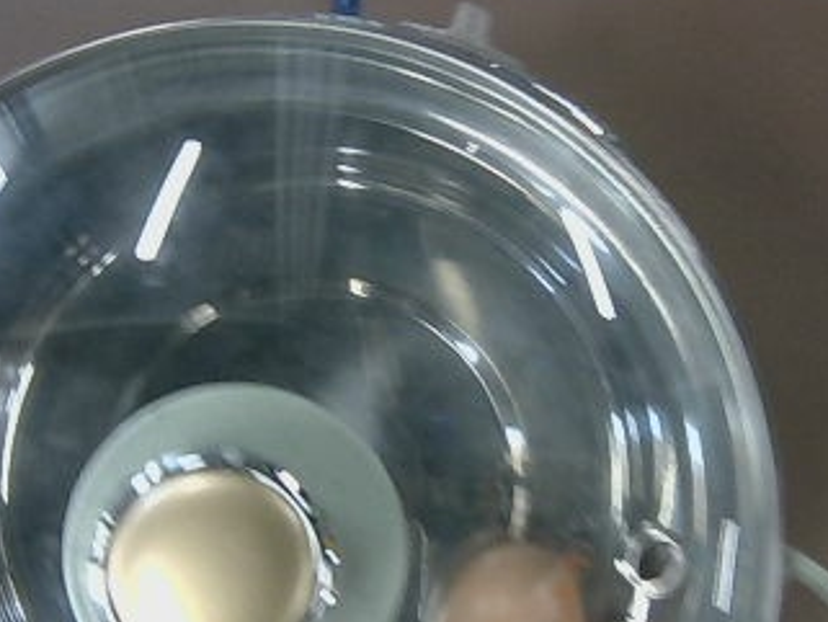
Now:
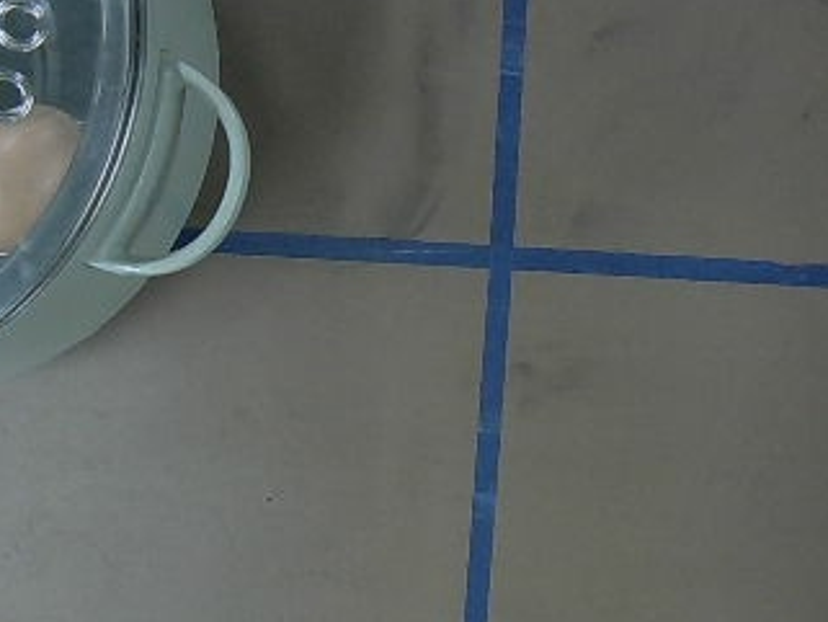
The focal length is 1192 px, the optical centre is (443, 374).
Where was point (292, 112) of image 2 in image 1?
hidden
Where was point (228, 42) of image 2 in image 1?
hidden
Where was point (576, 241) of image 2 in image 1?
out of view
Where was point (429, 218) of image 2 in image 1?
out of view
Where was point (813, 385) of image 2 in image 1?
out of view
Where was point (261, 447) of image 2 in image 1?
out of view
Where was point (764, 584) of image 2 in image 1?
out of view
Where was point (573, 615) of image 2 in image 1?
out of view
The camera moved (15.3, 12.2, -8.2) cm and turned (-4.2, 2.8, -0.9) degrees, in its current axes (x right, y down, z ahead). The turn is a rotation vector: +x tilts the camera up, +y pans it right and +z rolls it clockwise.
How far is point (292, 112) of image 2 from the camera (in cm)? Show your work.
Match in image 1: hidden, so can't triangulate
Depth ≈ 49.6 cm
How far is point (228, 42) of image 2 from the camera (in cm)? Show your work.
Match in image 1: hidden, so can't triangulate
Depth ≈ 49.3 cm
